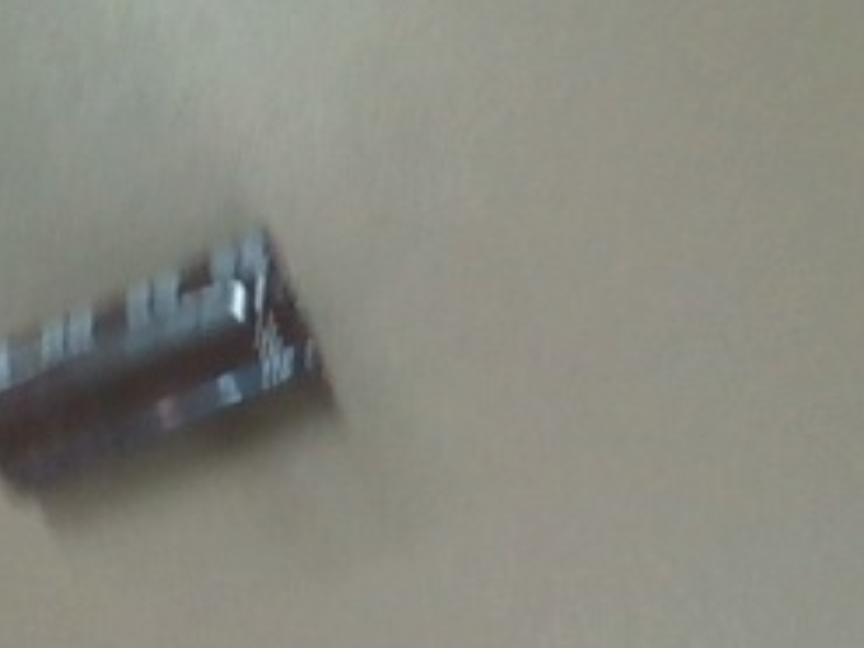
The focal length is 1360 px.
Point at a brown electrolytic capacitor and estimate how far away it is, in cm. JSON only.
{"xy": [204, 338], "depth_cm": 23.6}
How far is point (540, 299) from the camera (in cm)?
26.1
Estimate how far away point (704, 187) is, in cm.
25.9
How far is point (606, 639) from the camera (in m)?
0.261
